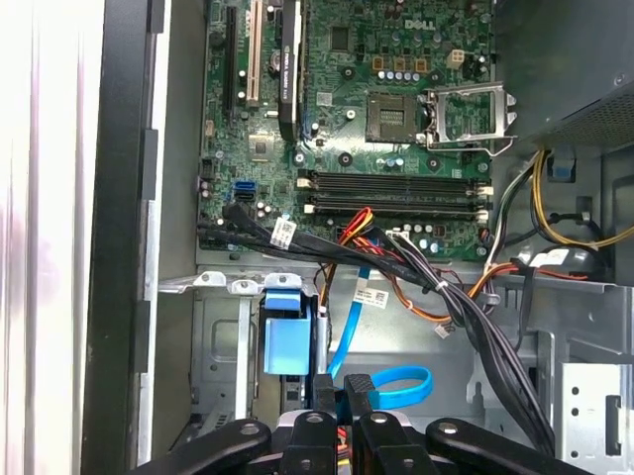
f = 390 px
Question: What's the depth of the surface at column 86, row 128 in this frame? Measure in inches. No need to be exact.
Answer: Looks like 13 inches.

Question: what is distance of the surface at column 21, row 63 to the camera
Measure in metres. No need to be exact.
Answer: Roughly 0.34 metres.

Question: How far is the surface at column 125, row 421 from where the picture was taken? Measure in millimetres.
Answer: Looks like 165 millimetres.

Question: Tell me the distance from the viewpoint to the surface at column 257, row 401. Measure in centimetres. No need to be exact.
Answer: Close to 19 centimetres.

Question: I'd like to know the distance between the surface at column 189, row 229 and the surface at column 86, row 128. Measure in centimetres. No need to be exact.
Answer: Close to 14 centimetres.

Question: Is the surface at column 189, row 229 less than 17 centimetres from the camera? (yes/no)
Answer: No

